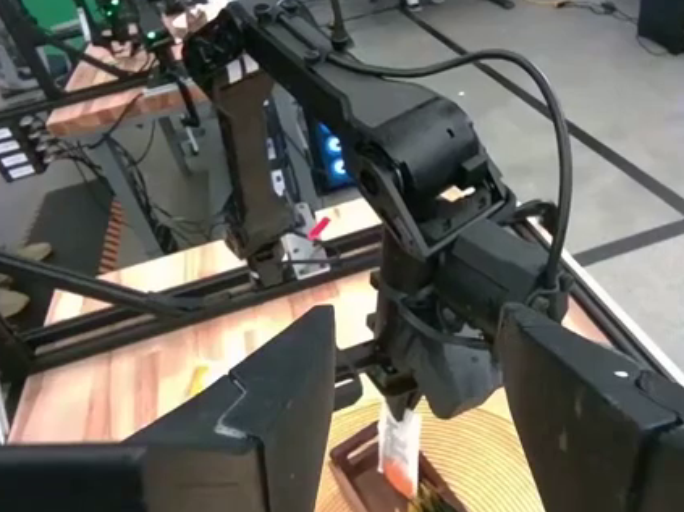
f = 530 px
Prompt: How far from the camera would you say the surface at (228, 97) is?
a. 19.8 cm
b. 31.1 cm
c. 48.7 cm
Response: c. 48.7 cm

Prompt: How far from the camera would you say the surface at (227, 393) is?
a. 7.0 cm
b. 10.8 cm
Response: a. 7.0 cm

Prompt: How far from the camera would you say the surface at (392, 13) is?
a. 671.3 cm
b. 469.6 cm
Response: b. 469.6 cm

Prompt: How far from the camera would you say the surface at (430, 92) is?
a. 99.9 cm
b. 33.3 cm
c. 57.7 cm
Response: b. 33.3 cm

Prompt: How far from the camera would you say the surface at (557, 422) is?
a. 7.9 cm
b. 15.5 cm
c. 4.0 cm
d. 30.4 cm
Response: a. 7.9 cm

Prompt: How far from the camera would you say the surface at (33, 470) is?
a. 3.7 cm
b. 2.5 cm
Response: a. 3.7 cm

